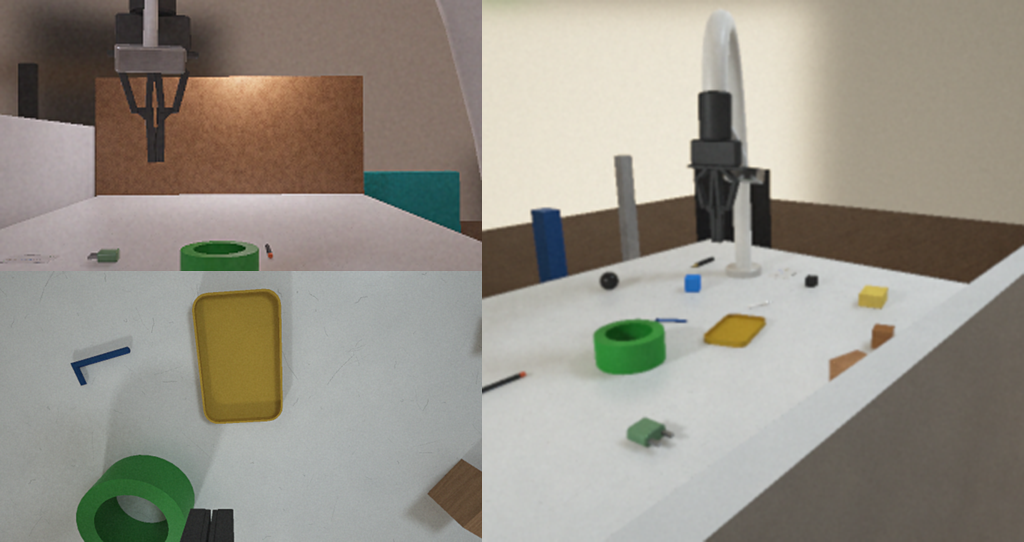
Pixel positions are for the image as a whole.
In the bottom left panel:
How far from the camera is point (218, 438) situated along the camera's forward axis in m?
0.29

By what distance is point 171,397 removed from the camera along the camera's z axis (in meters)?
0.28

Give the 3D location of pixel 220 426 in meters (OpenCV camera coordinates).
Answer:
(-0.022, 0.022, 0.286)

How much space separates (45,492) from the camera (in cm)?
31.5

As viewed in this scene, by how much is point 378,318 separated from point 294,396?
0.352 feet

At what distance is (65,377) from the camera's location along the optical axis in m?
0.27

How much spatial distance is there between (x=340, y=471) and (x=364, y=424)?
6.1 cm

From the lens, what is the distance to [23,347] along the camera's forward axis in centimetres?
26.3

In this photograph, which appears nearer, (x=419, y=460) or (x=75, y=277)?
(x=75, y=277)

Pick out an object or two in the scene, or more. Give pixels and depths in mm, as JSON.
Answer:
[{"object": "tray", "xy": [239, 354], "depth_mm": 259}, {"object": "cube", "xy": [462, 496], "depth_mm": 273}, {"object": "hex key", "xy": [96, 360], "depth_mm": 260}]

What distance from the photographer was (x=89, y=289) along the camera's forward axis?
0.805ft

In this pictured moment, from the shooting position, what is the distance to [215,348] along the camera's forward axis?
10.13 inches

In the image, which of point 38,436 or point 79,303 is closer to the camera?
point 79,303

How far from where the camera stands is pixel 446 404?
0.28 meters

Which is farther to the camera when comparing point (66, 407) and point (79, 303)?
point (66, 407)

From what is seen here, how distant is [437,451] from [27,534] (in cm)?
50.2

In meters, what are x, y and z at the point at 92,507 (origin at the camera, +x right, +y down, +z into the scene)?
(-0.148, 0.101, 0.263)

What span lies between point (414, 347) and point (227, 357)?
0.603ft
